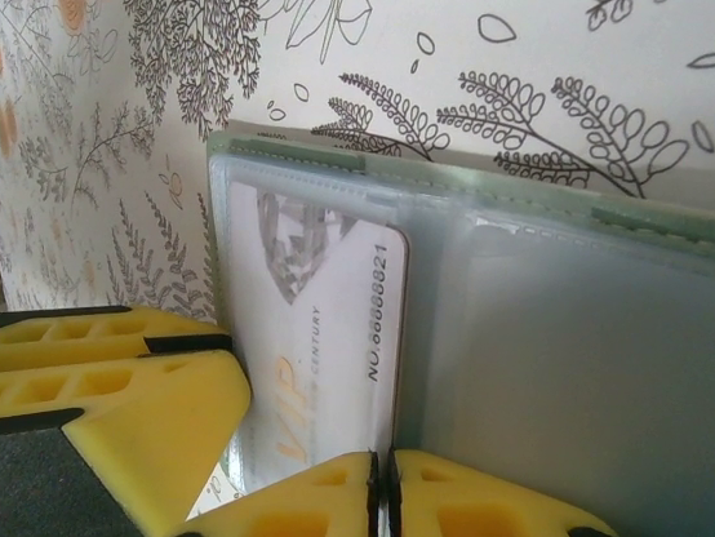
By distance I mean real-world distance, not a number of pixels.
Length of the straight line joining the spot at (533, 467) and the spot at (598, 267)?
roughly 3.2 centimetres
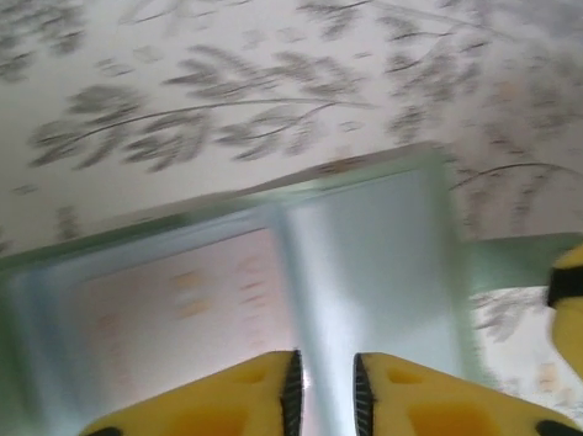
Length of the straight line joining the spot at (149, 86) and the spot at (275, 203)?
roughly 5.0 centimetres
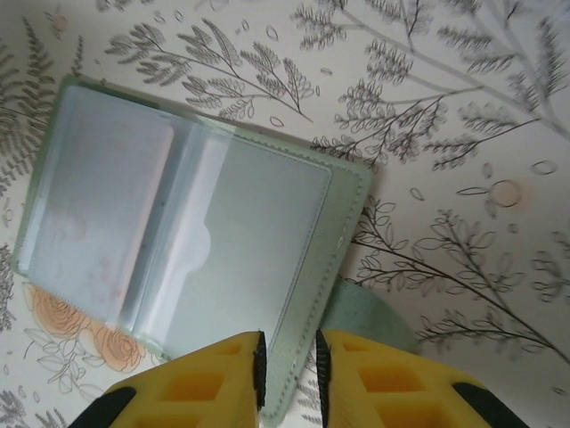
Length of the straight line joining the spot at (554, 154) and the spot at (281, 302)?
roughly 10.4 centimetres
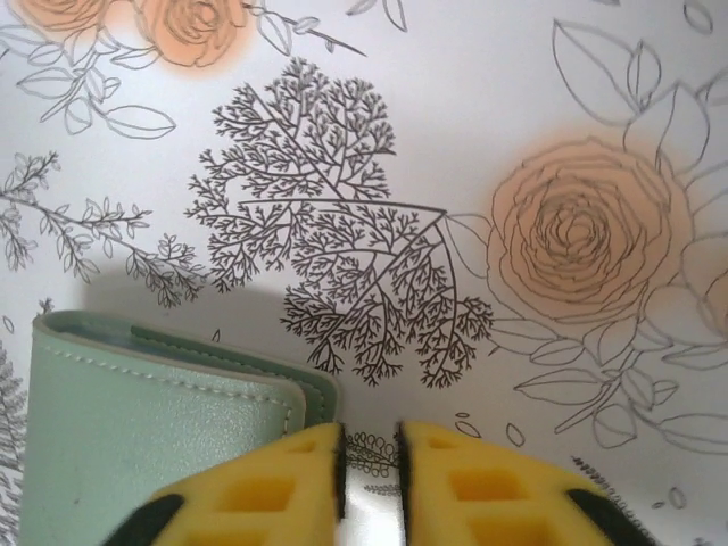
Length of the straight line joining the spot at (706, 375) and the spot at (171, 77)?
roughly 14.1 centimetres
